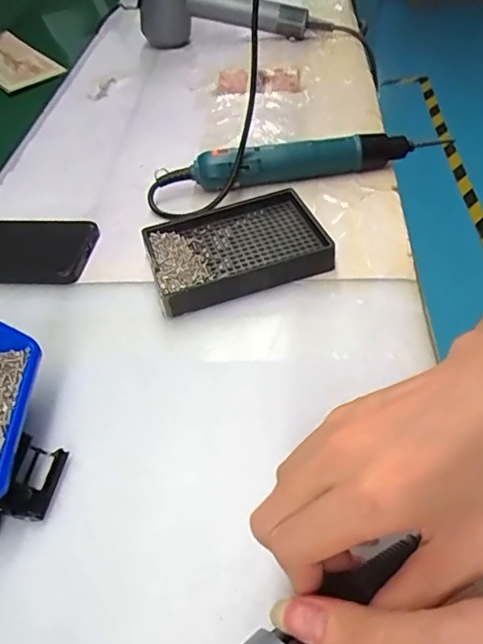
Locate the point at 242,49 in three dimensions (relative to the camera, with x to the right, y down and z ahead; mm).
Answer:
(1, -427, 808)

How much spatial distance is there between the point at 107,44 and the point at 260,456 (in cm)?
79.3

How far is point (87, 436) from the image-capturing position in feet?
1.06

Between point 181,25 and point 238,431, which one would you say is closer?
point 238,431

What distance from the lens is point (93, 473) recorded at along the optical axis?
1.001 feet

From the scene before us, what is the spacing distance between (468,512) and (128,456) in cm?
20.2

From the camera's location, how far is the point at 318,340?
1.182 feet

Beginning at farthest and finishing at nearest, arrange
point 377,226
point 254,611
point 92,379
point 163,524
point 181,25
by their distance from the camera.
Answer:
1. point 181,25
2. point 377,226
3. point 92,379
4. point 163,524
5. point 254,611

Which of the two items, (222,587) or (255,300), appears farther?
(255,300)

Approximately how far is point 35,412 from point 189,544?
0.455 ft

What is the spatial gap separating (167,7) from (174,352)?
64.3 cm

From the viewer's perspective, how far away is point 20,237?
48.8cm

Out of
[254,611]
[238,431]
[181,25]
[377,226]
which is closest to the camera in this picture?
[254,611]

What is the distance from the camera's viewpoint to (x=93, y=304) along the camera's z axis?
406 mm

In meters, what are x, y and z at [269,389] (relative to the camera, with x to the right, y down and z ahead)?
(0.019, 0.045, 0.341)

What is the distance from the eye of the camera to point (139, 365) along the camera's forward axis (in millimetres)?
364

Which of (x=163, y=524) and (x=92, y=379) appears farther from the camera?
(x=92, y=379)

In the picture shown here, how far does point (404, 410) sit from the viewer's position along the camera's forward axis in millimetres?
201

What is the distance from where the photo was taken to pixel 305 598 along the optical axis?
0.20 meters

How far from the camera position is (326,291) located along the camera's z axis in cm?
39.3

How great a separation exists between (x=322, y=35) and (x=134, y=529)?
0.75m

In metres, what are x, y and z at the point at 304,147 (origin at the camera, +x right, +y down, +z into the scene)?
(0.060, -0.167, 0.492)

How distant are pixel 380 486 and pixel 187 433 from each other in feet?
0.56
